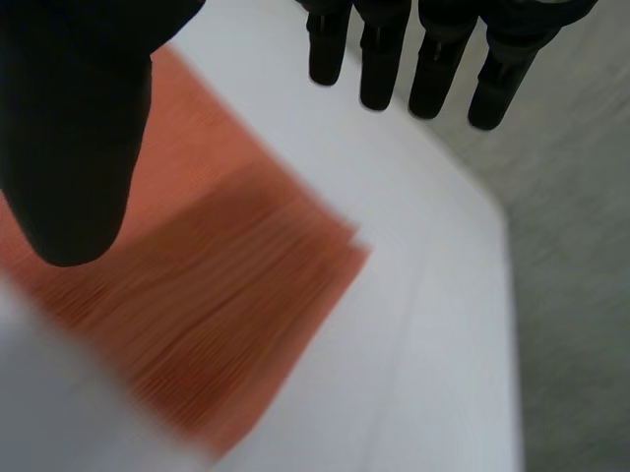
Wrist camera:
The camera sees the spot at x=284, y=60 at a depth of 45.0 cm.
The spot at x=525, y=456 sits 91.9 cm from the camera.
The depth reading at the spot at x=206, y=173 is 26.1 cm.
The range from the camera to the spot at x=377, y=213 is 37.0 cm.
